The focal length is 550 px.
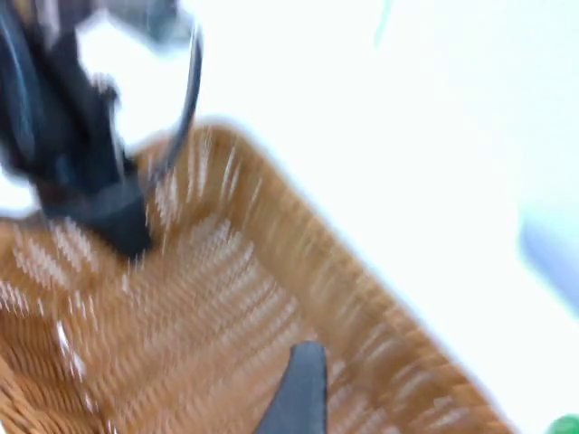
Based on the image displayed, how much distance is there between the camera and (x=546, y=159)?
0.56 meters

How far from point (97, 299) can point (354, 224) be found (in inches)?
10.45

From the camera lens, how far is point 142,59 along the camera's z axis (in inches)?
26.13

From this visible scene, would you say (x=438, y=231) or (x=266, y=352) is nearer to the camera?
(x=266, y=352)

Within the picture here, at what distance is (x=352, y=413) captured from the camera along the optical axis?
471 millimetres

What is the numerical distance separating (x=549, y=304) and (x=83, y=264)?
0.45m

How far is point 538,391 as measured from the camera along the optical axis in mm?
516

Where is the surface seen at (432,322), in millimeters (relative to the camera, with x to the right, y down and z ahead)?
(140, 87, 537)

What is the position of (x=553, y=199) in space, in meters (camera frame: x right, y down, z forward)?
(0.275, -0.035, 0.579)

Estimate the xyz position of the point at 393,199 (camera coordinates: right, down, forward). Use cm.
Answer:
(11.6, -3.7, 60.6)

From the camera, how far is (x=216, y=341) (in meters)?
0.51

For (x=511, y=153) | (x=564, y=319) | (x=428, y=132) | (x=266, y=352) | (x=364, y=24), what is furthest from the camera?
(x=364, y=24)

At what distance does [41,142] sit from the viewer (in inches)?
11.15

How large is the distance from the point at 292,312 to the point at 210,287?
0.08m

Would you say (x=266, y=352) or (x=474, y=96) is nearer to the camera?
(x=266, y=352)

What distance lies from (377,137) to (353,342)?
0.28m

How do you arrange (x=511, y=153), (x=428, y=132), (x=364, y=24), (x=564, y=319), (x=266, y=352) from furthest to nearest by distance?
(x=364, y=24), (x=428, y=132), (x=511, y=153), (x=564, y=319), (x=266, y=352)

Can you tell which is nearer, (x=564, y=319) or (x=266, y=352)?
(x=266, y=352)

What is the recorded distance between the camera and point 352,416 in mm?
469

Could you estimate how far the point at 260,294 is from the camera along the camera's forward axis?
53.3 cm

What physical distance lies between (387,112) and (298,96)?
110 mm

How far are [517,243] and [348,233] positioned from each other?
18.3 cm

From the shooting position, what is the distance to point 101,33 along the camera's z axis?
67.7cm
